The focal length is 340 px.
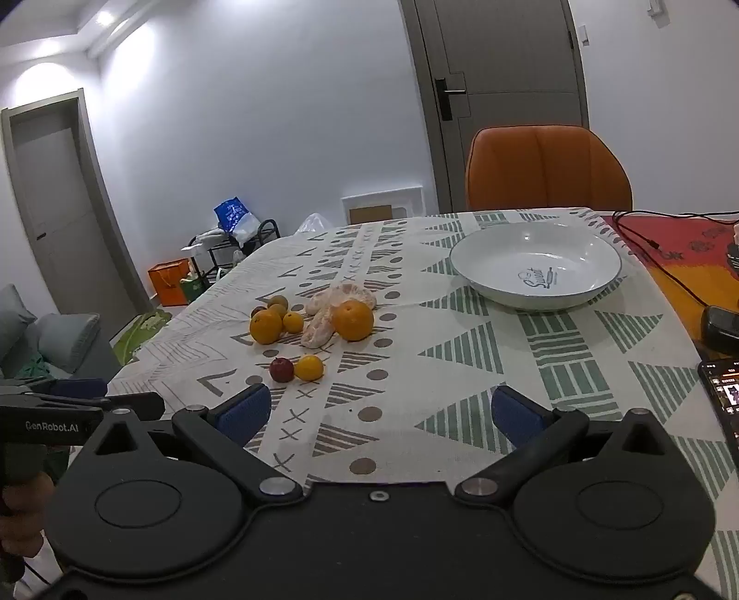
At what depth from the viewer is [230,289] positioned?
1.796ft

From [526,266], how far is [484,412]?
0.795 feet

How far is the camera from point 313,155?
1.816 meters

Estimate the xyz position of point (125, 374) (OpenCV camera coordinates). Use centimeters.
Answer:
(-34.8, 9.5, 37.1)

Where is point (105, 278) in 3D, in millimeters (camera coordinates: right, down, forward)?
(-2234, -218, 2142)

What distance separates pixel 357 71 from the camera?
4.987 ft

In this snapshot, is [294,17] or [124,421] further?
[294,17]

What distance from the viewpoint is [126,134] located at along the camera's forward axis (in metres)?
1.878

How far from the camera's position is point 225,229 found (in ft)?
6.209

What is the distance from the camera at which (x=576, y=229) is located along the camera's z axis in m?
0.403

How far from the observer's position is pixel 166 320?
224.7 cm

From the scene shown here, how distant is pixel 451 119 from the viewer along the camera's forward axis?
1.579 m

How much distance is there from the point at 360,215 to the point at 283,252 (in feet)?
4.323

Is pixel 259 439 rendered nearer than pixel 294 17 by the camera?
Yes

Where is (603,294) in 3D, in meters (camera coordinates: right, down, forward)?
(0.253, -0.012, 0.332)

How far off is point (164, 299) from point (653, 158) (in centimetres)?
324.4

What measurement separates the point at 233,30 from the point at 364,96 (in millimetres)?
978

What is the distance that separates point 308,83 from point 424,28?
2.307 ft

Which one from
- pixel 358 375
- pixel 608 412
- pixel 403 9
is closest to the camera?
pixel 608 412

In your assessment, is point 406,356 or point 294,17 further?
point 294,17

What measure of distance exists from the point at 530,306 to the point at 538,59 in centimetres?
173.1

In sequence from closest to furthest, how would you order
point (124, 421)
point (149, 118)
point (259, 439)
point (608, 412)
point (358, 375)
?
point (124, 421) → point (608, 412) → point (259, 439) → point (358, 375) → point (149, 118)

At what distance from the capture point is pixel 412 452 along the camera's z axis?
22.4 cm
